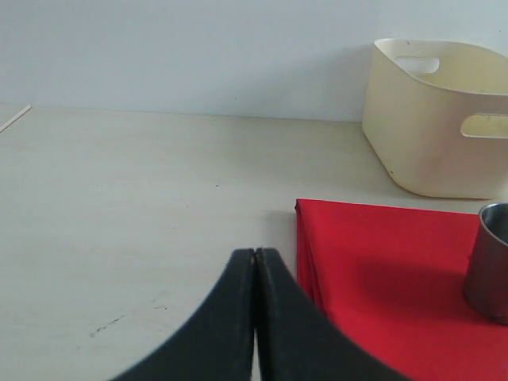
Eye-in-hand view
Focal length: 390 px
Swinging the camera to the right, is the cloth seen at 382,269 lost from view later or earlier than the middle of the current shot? later
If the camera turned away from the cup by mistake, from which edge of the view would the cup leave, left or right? right
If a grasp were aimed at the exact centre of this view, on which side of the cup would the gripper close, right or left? left
